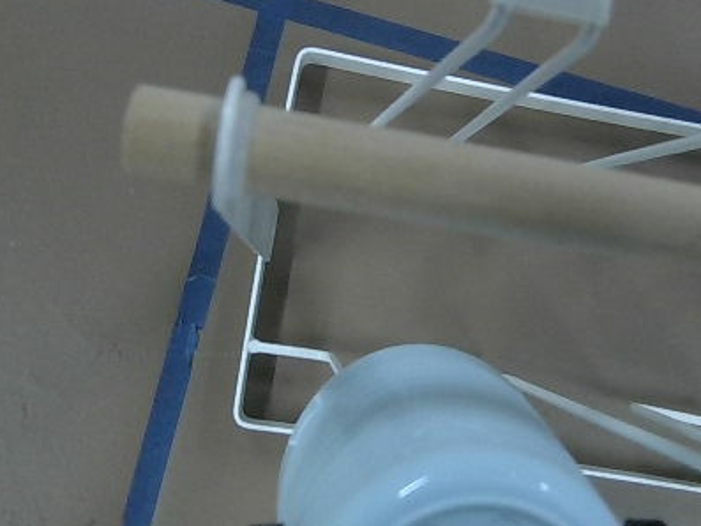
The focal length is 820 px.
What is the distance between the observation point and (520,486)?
0.13 meters

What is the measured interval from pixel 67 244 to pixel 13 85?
0.06 metres

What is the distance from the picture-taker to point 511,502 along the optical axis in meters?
0.13

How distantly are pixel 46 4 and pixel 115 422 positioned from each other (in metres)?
0.15

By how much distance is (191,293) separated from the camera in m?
0.29

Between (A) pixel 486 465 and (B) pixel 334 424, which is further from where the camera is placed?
(B) pixel 334 424

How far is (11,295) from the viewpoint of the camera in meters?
0.29

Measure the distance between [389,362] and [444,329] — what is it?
10.6 cm

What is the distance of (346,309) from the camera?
0.29 m

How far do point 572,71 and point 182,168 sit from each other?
21.7 centimetres

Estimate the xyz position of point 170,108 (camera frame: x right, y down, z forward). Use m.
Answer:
(-0.025, -0.022, 0.117)

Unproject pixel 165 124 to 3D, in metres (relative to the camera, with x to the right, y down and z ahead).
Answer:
(-0.026, -0.019, 0.117)

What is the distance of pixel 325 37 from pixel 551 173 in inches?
7.65

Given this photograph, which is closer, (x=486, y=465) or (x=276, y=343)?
(x=486, y=465)

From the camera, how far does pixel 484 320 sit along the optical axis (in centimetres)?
29.2

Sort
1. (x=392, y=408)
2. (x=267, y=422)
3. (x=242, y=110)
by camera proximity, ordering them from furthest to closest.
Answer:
1. (x=267, y=422)
2. (x=392, y=408)
3. (x=242, y=110)

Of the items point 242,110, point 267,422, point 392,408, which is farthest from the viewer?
point 267,422

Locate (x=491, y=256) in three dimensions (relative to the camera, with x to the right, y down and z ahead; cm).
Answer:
(5.1, -0.2, 29.3)

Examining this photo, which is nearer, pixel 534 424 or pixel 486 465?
pixel 486 465

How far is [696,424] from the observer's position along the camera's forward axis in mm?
292

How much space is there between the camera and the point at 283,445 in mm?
287

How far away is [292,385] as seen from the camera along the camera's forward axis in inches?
11.29
